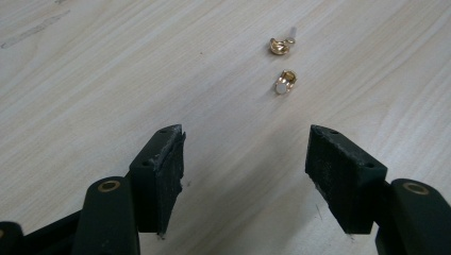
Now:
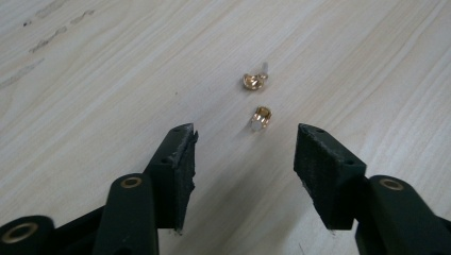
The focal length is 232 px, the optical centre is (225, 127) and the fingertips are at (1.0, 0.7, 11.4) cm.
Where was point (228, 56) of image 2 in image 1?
[255, 21]
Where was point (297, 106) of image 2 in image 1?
[322, 74]
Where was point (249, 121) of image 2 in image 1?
[274, 84]
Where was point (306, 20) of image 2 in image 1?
out of view
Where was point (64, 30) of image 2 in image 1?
out of view
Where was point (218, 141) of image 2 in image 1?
[241, 102]
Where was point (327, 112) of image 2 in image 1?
[351, 82]
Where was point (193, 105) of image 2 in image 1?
[217, 66]
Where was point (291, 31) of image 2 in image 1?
[320, 1]
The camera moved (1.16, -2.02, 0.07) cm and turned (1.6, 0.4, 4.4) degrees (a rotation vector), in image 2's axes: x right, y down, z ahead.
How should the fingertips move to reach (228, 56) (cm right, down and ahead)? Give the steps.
Match in image 1: (255, 21)
Lens distortion: small
Corrected for the turn = (255, 21) rotated by (-1.6, -0.4, -4.4) degrees = (245, 27)
Parallax in y = 27 - 56 = -29 px
Pixels from centre = 27 - 127 = -100 px
Depth = (focal length * move down - pixels from centre * move ahead) / parallax = (232 * (-2.02) - (-100) * 0.07) / (-29) = (-468.64 - (-7)) / (-29) = -461.64 / (-29) = 15.9 cm
Right of the camera = (x - centre x) * depth / focal length = (228 - 225) * 15.9 / 232 = 0.2 cm
Down from the camera = (y - centre y) * depth / focal length = (56 - 127) * 15.9 / 232 = -4.9 cm
Offset = (right, down, depth) - fingertips = (0.2, -4.9, 15.9) - (1.0, 0.7, 11.4) = (-0.8, -5.6, 4.5) cm
Is that point where the fingertips would close? no
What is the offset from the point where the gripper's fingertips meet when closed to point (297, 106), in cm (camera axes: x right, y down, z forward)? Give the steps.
Match in image 1: (322, 74)
Lens distortion: small
Corrected for the turn = (322, 74) rotated by (-1.6, -0.4, -4.4) degrees = (315, 74)
Parallax in y = 74 - 106 = -32 px
Pixels from centre = 74 - 127 = -53 px
Depth = (focal length * move down - pixels from centre * move ahead) / parallax = (232 * (-2.02) - (-53) * 0.07) / (-32) = (-468.64 - (-3.71)) / (-32) = -464.93 / (-32) = 14.5 cm
Right of the camera = (x - centre x) * depth / focal length = (297 - 225) * 14.5 / 232 = 4.5 cm
Down from the camera = (y - centre y) * depth / focal length = (106 - 127) * 14.5 / 232 = -1.3 cm
Offset = (right, down, depth) - fingertips = (4.5, -1.3, 14.5) - (1.0, 0.7, 11.4) = (3.5, -2.0, 3.1) cm
Is that point where the fingertips would close? no
